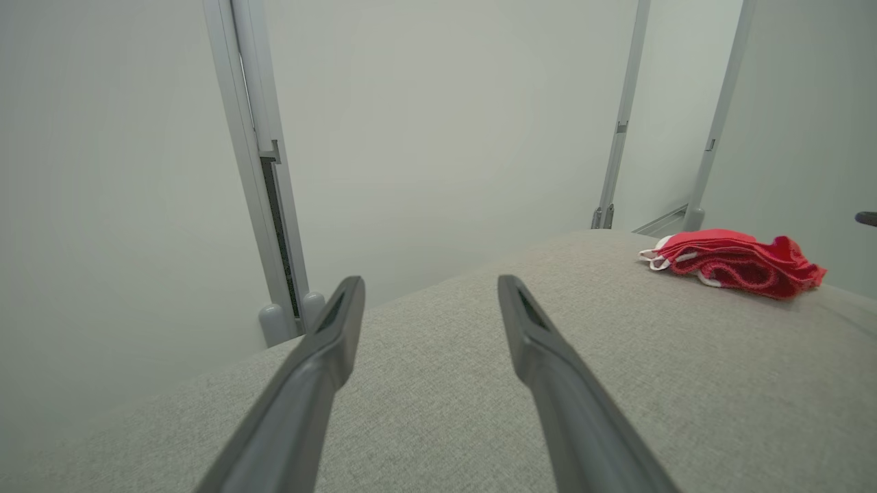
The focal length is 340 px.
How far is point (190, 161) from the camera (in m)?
0.44
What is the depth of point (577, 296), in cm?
34.3
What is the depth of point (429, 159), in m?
0.66
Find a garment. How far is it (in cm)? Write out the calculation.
Position in the image: (739, 264)
Opposite edges: (727, 288), (738, 232)
Apparent size = √((738 - 727)² + (288 - 232)²) = 57 px
Actual size ≈ 6.0 cm
Distance = focal length · actual size / apparent size = 340 · 6.0 / 57 = 35.8 cm
